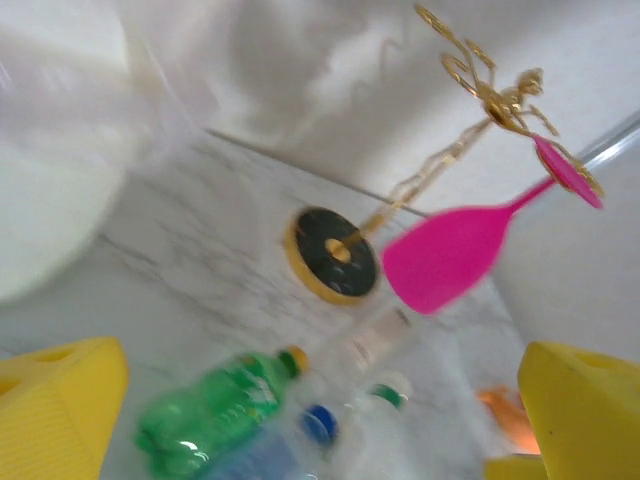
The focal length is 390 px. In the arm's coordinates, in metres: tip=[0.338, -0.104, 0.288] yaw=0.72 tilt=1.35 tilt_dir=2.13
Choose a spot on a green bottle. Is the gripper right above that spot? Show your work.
Green bottle: at (194, 424)
Where the gripper would land: below the image
Error right in the image ≈ 0.042 m
Error up in the image ≈ 0.055 m
Image right, in the arm's axes = (cos(yaw), sin(yaw)) = (cos(0.72), sin(0.72)) = (0.752, 0.659)
Image up, in the arm's axes = (-sin(yaw), cos(yaw)) = (-0.659, 0.752)
Move = error right × image right + error up × image up = 0.042 × (0.752, 0.659) + 0.055 × (-0.659, 0.752) = (-0.005, 0.069) m
Goal = tip + move = (0.338, -0.104) + (-0.005, 0.069) = (0.333, -0.035) m
Length of the move = √((-0.005)² + 0.069²) = 0.069 m
Lined up (within 0.02 m)? 0.069 ≥ 0.02, so no
